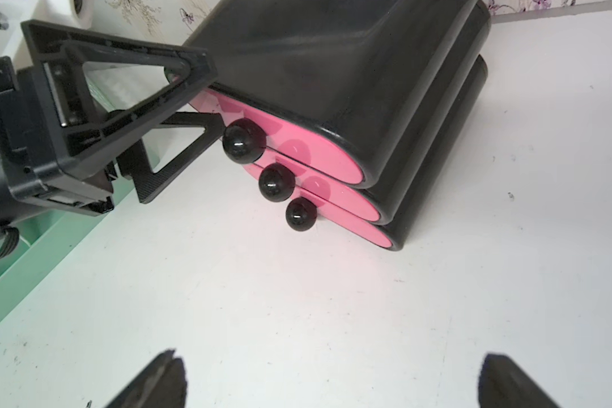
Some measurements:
| claw tip to the drawer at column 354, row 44 distance | 185 millimetres |
| fingertip-to-top knob lateral offset | 56 millimetres to the left |
| TCP approach offset of the top knob | 167 millimetres |
